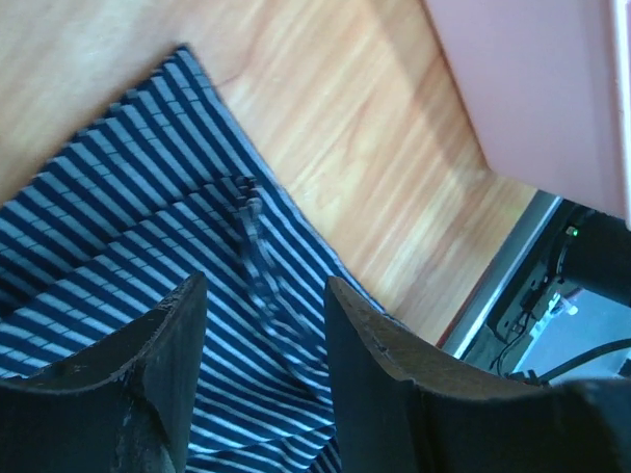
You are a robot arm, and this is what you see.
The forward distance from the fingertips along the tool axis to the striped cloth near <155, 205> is 2.9 cm.
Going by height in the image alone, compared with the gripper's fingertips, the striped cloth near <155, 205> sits higher.
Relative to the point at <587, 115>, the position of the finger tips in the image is lower.
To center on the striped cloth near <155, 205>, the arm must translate left.
